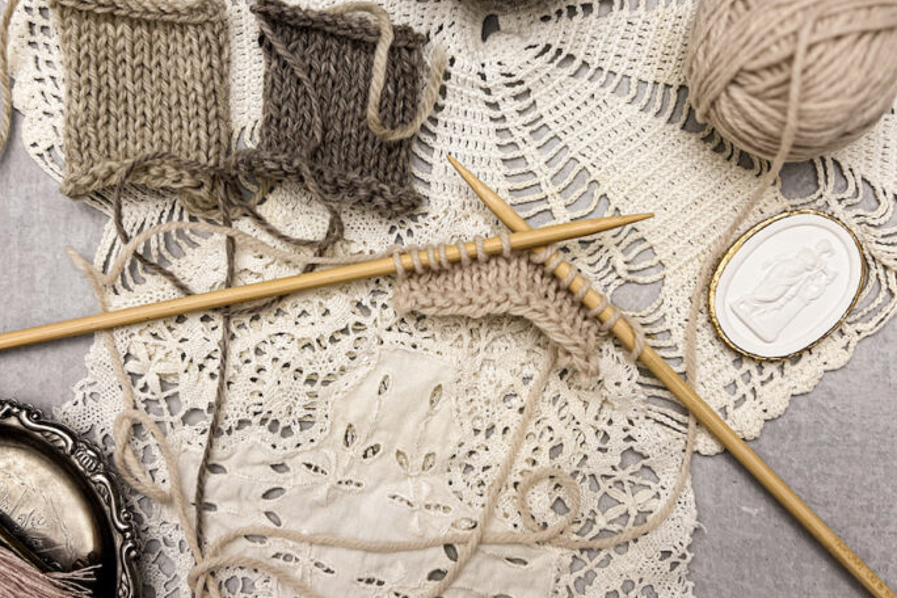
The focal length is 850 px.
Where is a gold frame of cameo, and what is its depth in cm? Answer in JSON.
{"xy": [780, 295], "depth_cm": 26.8}
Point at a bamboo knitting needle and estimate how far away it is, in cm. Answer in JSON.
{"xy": [179, 306], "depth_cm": 25.9}
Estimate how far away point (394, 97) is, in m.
0.268
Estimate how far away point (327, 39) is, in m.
0.266
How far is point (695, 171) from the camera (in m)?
0.275
